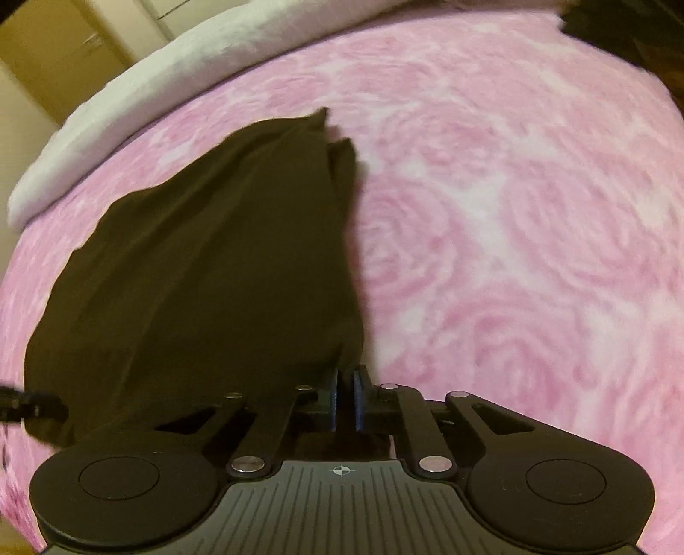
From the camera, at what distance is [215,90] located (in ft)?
1.559

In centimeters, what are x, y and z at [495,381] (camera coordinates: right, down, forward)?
(8.8, 4.9, 14.9)

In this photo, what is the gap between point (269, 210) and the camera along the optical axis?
0.200 meters

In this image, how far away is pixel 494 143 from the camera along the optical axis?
215 mm

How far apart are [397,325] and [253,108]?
14.11 inches

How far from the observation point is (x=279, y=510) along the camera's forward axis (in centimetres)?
4.3

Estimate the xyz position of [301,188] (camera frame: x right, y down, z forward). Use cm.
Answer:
(-2.1, -6.8, 20.4)

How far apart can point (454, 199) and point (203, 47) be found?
572 mm

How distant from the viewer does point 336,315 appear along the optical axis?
0.162 metres

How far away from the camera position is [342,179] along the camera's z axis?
0.216 metres

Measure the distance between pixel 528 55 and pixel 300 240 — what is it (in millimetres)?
368

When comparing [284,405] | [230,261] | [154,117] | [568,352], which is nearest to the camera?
[284,405]

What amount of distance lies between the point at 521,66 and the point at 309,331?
14.37 inches

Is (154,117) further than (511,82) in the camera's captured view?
Yes

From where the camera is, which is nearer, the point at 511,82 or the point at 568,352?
the point at 568,352

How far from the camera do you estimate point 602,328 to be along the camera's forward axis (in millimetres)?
135

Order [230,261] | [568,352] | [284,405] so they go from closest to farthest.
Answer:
[284,405] → [568,352] → [230,261]

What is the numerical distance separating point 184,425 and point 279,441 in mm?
30

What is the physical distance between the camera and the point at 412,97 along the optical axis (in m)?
0.269

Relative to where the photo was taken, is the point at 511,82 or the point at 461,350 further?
the point at 511,82

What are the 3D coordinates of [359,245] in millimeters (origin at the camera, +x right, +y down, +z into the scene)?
(18, -30, 212)

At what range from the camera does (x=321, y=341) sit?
157 mm

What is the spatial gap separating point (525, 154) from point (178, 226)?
28.8 centimetres
